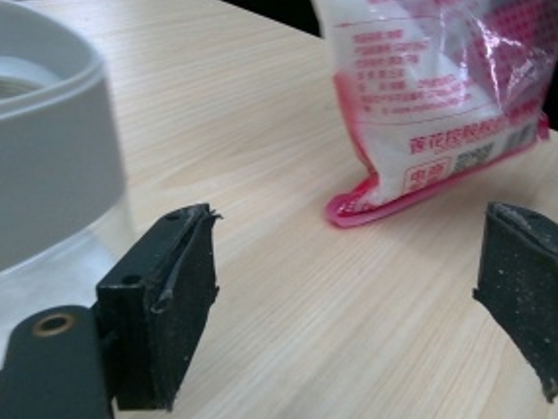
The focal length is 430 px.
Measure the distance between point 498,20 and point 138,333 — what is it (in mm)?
220

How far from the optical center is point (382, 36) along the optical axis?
0.628 feet

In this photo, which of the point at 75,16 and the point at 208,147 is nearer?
the point at 208,147

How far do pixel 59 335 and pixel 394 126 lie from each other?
0.583 feet

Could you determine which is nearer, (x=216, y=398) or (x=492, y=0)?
(x=216, y=398)

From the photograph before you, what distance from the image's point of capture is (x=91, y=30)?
422 mm

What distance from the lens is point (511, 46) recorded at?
8.15 inches

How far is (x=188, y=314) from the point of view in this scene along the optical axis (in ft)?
0.28

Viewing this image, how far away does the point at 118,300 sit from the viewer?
0.07 m

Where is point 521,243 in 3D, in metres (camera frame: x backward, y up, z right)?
(-0.081, -0.007, 0.048)

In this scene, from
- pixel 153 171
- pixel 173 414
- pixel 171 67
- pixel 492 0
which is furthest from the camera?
pixel 171 67

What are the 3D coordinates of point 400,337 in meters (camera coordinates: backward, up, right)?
(-0.172, -0.053, 0.050)

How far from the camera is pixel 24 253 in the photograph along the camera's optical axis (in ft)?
0.33

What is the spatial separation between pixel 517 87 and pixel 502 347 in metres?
0.13

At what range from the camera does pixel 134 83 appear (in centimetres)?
33.8

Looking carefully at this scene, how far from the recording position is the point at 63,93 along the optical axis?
93 millimetres

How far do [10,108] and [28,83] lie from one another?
5.4cm

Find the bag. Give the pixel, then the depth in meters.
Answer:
(443, 73), 0.199 meters
